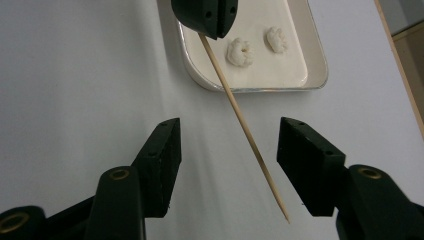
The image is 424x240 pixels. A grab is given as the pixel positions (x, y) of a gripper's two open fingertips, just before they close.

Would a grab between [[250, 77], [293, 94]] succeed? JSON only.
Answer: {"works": false, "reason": "misses"}

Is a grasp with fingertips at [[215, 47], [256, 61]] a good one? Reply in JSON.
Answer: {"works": true}

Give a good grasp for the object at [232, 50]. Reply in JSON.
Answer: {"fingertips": [[218, 34], [254, 79]]}

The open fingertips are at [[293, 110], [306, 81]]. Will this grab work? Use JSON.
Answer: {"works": false, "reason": "misses"}

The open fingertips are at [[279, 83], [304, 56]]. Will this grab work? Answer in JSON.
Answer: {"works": false, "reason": "misses"}

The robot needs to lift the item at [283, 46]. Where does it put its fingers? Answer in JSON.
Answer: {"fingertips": [[259, 59], [285, 32]]}

